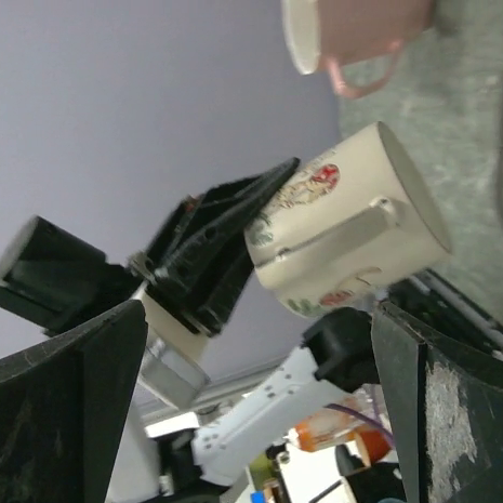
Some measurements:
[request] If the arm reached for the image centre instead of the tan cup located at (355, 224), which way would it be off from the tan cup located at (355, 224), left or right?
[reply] Left.
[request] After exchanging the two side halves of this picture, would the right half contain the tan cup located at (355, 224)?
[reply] No.
